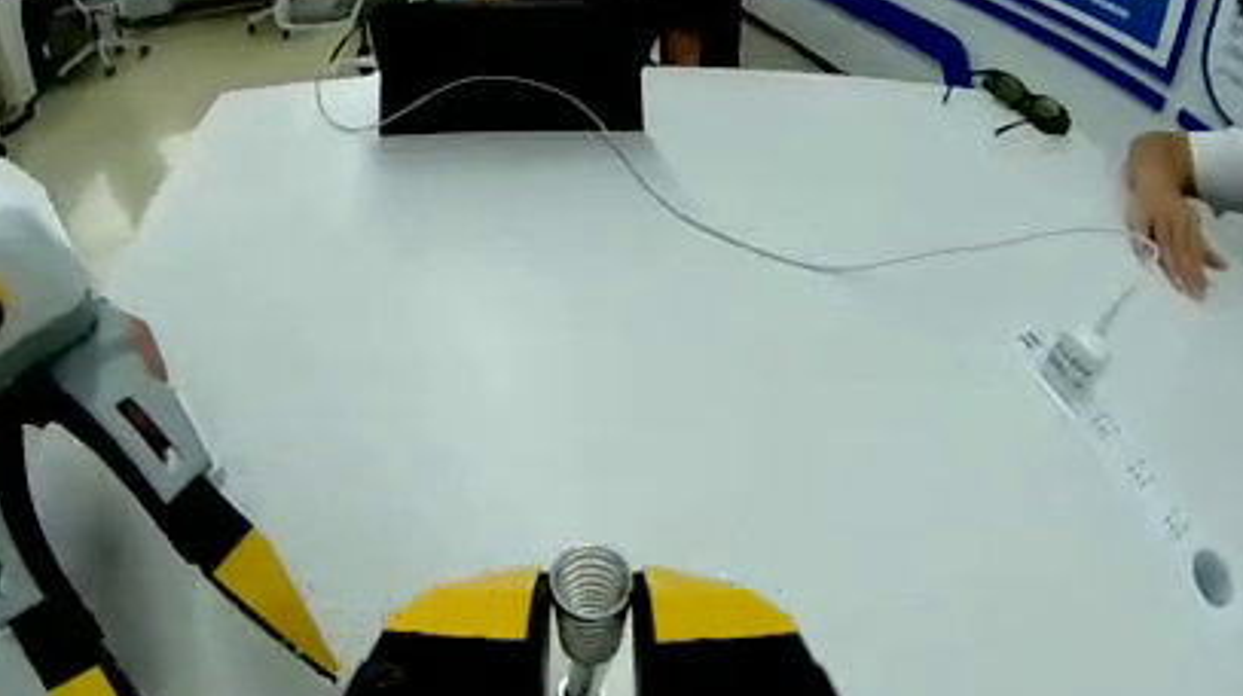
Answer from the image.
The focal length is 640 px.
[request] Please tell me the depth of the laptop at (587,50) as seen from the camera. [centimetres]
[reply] 49.8 centimetres
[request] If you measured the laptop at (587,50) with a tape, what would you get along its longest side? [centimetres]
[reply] 21.6 centimetres
